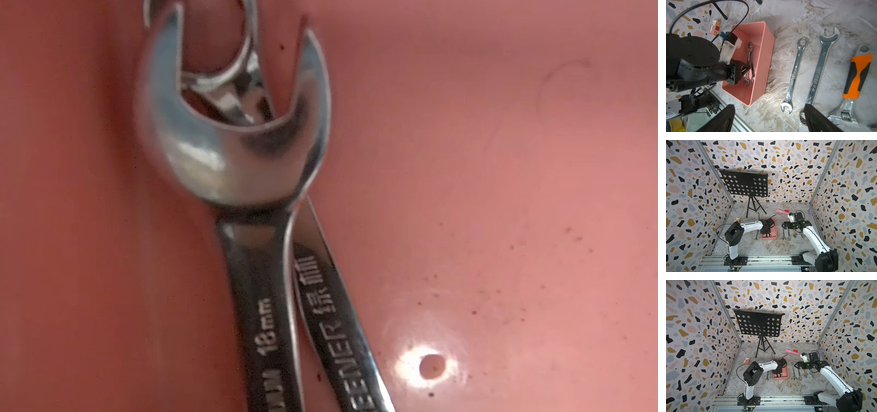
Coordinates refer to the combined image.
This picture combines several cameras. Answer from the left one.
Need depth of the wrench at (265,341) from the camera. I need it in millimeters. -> 70 mm
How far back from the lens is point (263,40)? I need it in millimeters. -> 69 mm
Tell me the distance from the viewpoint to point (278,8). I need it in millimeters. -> 69 mm
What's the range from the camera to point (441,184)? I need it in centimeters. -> 8.0 cm
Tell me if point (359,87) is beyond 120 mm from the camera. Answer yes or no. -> No
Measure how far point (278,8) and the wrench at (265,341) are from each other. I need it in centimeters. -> 5.7 cm
